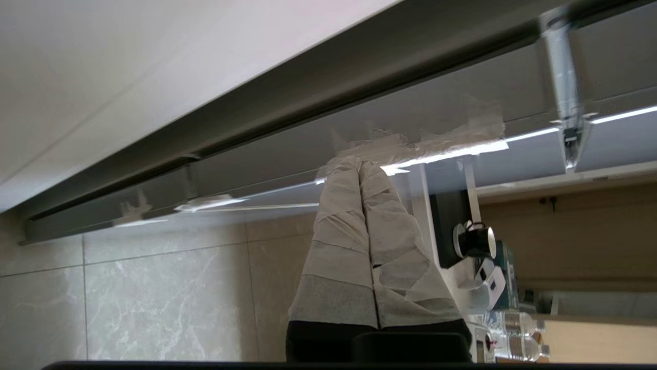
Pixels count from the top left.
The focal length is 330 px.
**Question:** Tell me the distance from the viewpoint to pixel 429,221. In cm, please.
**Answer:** About 78 centimetres

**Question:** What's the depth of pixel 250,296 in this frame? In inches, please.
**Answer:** About 55 inches

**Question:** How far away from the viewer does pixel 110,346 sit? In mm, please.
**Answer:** About 987 millimetres

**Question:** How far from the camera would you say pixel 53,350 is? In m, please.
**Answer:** About 0.89 metres

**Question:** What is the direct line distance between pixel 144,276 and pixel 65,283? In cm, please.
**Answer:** About 21 centimetres

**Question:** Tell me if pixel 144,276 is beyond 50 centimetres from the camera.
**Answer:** Yes

